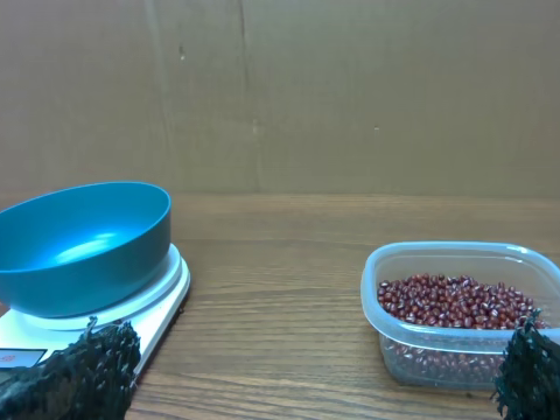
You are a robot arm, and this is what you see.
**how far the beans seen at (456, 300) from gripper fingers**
Approx. 24.6 centimetres

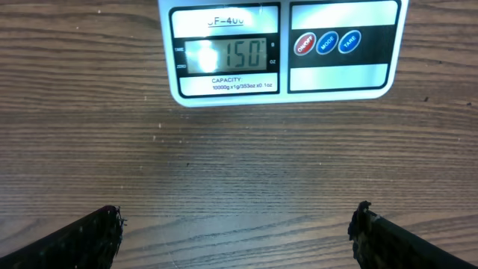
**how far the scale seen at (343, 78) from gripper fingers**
Approx. 12.2 centimetres

